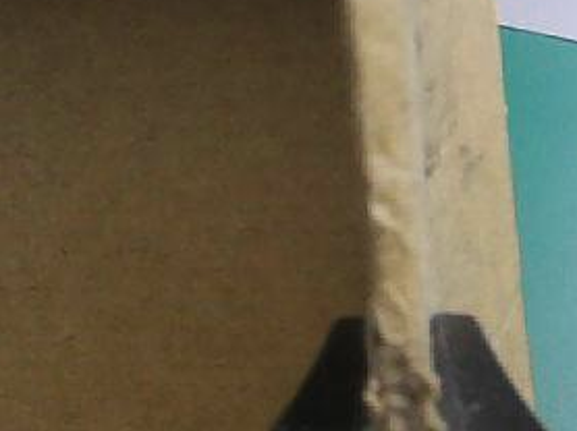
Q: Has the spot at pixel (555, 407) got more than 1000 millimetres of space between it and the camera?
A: nope
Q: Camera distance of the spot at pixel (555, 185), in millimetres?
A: 552
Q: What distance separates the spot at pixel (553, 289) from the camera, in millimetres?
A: 521
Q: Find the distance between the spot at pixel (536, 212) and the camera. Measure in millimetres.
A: 547
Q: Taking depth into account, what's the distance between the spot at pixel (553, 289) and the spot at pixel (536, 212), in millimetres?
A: 47
